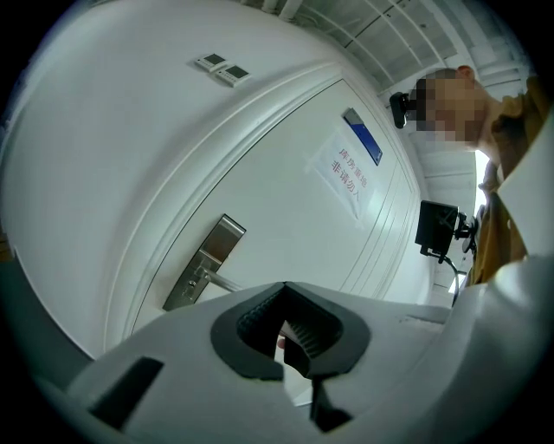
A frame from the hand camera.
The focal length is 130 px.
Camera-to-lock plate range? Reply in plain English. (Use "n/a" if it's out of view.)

The z-distance from the camera to the lock plate is 10.7 inches.

